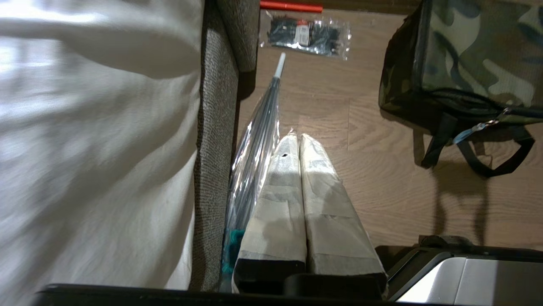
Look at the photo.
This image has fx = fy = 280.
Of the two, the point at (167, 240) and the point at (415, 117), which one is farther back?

The point at (415, 117).

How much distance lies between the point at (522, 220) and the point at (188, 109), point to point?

75.8 cm.

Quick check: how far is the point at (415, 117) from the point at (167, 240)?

58.8 cm.

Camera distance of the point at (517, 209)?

62.2 cm.

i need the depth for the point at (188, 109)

27.7 cm.

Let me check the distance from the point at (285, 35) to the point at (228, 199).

43.2 cm.

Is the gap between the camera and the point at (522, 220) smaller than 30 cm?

No.

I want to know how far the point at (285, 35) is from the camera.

69.2 cm.

